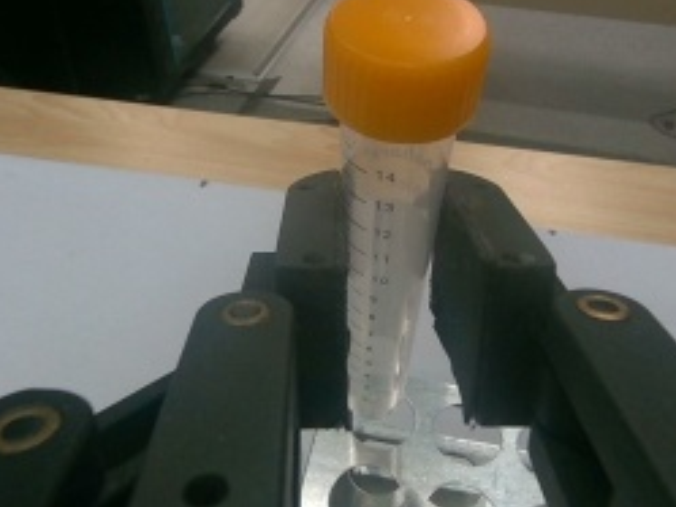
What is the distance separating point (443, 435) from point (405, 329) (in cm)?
6.6

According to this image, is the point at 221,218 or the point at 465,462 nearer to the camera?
the point at 465,462

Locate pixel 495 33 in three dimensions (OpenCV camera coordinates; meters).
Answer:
(0.535, -0.746, 1.956)

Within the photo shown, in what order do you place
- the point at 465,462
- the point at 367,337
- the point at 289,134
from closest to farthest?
the point at 367,337 → the point at 465,462 → the point at 289,134

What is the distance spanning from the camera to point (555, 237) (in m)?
0.314

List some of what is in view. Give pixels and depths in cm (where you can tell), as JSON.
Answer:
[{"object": "metal rack", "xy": [411, 505]}, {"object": "orange cap", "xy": [405, 69], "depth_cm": 5.9}]

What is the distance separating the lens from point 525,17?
6.714 ft

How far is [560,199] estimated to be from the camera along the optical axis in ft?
1.199

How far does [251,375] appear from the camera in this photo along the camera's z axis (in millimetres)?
62

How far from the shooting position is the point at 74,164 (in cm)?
36.6

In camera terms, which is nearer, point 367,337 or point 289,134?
point 367,337

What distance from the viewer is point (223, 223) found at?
12.82 inches

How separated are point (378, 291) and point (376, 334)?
0.043 ft

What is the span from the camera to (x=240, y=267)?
0.303m

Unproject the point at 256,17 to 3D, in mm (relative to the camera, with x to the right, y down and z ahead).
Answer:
(-285, -834, 2048)

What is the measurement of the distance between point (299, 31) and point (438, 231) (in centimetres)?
204.3

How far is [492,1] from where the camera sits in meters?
1.302
